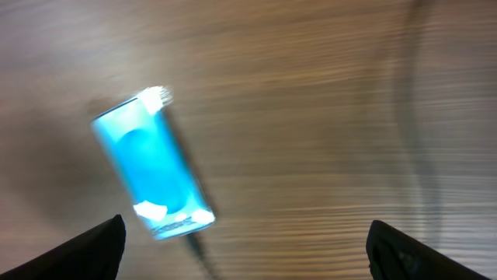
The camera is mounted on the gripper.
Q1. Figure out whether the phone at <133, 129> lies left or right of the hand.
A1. left

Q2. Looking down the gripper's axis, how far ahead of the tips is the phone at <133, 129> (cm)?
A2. 15.1 centimeters

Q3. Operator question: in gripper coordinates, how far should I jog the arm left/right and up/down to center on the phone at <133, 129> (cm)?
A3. left 10.9 centimeters and down 2.0 centimeters

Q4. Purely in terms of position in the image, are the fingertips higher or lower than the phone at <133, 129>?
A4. lower

